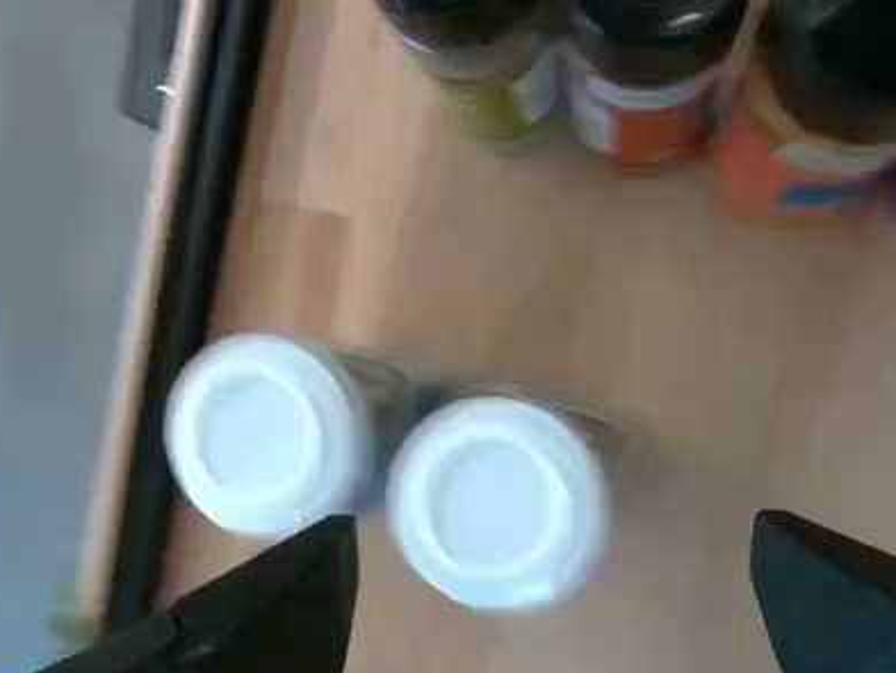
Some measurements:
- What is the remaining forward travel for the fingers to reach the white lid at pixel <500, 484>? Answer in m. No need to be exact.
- The white lid at pixel <500, 484> is 0.04 meters ahead.
